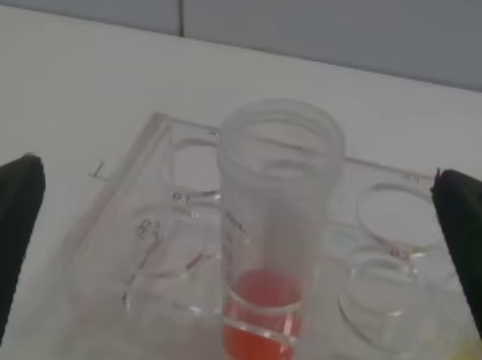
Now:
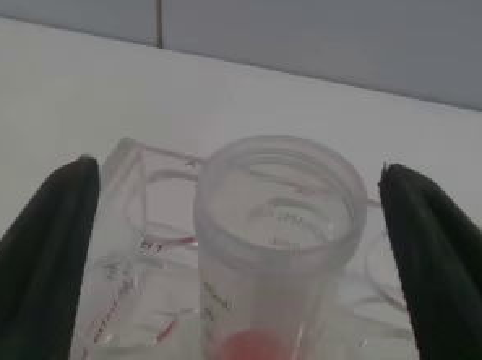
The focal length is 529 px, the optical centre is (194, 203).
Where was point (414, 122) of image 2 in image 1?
[412, 98]
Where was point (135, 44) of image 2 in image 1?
[159, 34]
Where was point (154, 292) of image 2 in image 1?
[181, 243]
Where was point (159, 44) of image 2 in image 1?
[181, 33]
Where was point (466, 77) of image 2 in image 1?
[459, 56]
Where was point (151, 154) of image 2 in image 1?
[178, 126]
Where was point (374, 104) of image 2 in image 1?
[375, 83]
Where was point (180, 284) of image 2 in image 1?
[203, 236]
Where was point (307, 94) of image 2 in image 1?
[315, 75]
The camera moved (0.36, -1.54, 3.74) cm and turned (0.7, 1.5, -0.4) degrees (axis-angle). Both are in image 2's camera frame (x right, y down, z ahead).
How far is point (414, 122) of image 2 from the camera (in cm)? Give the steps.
Same point in image 1: (412, 98)
Lens distortion: small
With the camera's turn undone = (412, 98) rotated by (-0.7, -1.5, 0.4) degrees = (396, 107)
Parallax in x = 396 - 414 = -18 px
Pixels from centre = 396 - 194 = 202 px
Depth = (focal length * move right - pixels from centre * move ahead) / parallax = (529 * 0.36 - 202 * 3.74) / (-18) = (190.44 - 755.48) / (-18) = -565.04 / (-18) = 31.4 cm
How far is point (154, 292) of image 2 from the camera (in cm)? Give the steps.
Same point in image 1: (181, 243)
Lens distortion: small
With the camera's turn undone = (181, 243) rotated by (-0.7, -1.5, 0.4) degrees = (167, 249)
Parallax in y = 249 - 292 = -43 px
Pixels from centre = 249 - 203 = 46 px
Depth = (focal length * move down - pixels from centre * move ahead) / parallax = (529 * (-1.54) - 46 * 3.74) / (-43) = (-814.66 - 172.04) / (-43) = -986.7 / (-43) = 22.9 cm
